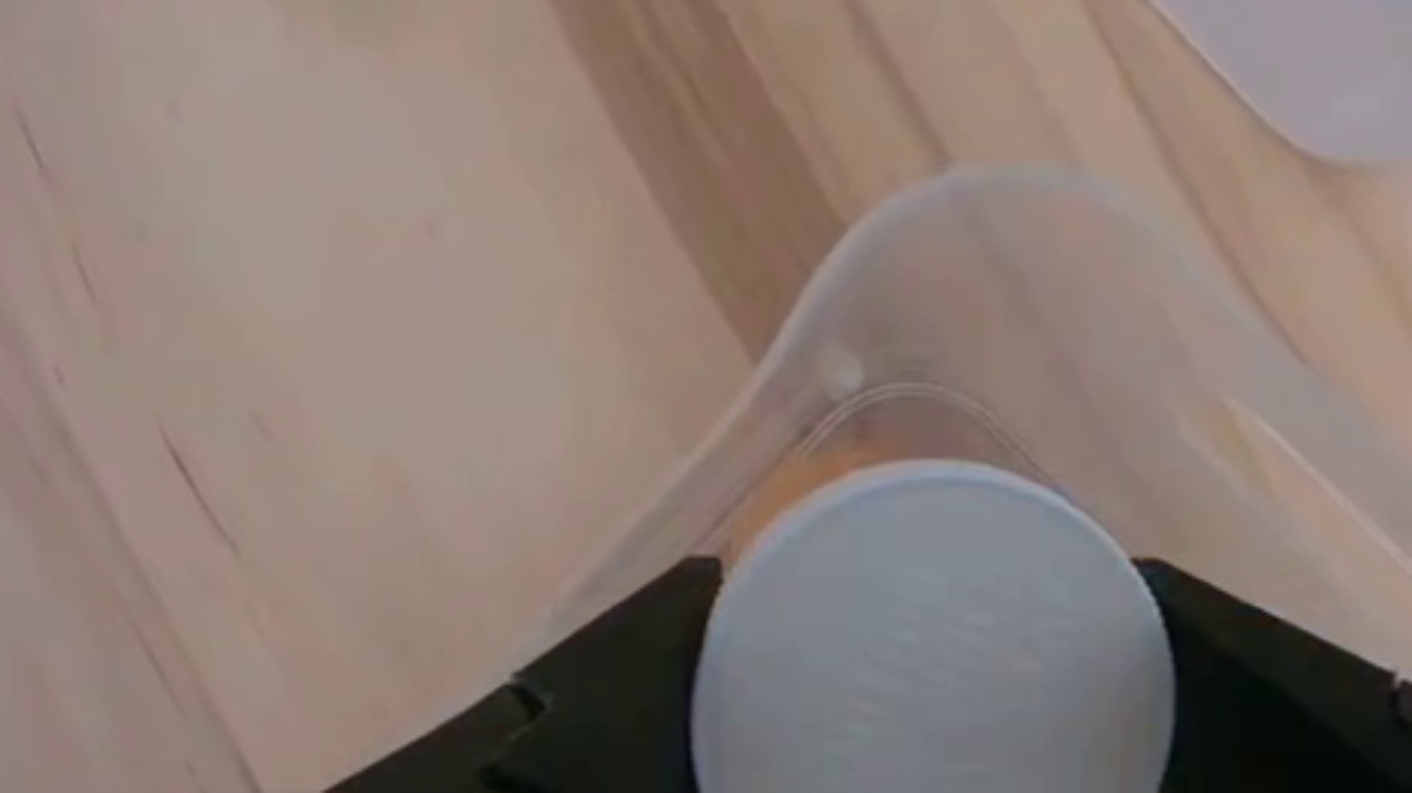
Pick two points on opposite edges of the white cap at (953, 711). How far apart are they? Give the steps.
True size ≈ 4.2 cm
Endpoints: (703, 649), (1163, 764)
Size in the image = √((1163 − 703)² + (764 − 649)²) = 474 px
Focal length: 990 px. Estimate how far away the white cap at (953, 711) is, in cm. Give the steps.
Depth = focal length × true size / size in the image = 990 × 4.2 / 474 = 8.8 cm
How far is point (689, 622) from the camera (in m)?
0.087
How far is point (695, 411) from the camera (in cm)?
17.8
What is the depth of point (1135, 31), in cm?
18.8
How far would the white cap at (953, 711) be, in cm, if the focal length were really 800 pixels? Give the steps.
Depth = focal length × true size / size in the image = 800 × 4.2 / 474 = 7.1 cm
